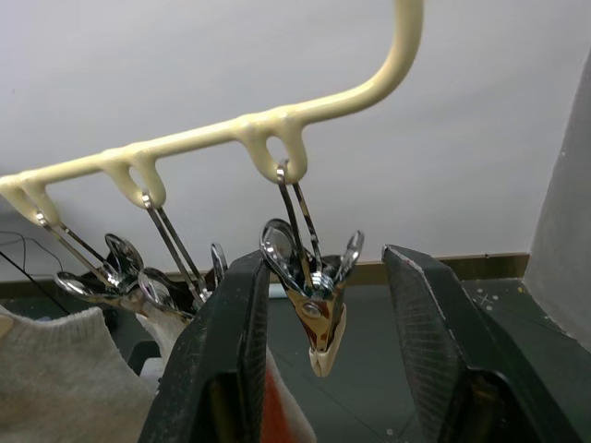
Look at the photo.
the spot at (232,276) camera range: 83mm
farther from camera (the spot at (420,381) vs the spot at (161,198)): the spot at (161,198)
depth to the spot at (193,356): 64mm
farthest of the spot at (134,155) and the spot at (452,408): the spot at (134,155)
